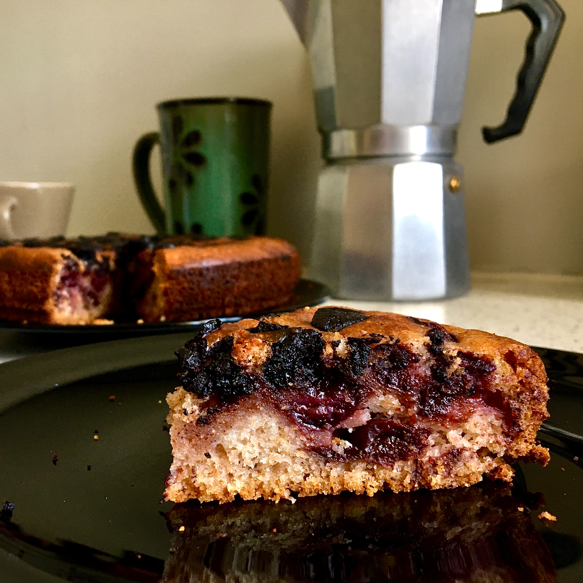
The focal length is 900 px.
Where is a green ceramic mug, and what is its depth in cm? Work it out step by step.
Location: (208, 167)
Edges: (188, 232), (229, 98)
Apparent size = √((229 − 188)² + (232 − 98)²) = 140 px
Physical size ≈ 10.5 cm
Distance = focal length × physical size ÷ apparent size = 900 × 10.5 ÷ 140 = 67.5 cm
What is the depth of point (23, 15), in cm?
82.3
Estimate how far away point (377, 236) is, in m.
0.588
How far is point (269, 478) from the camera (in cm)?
35.6
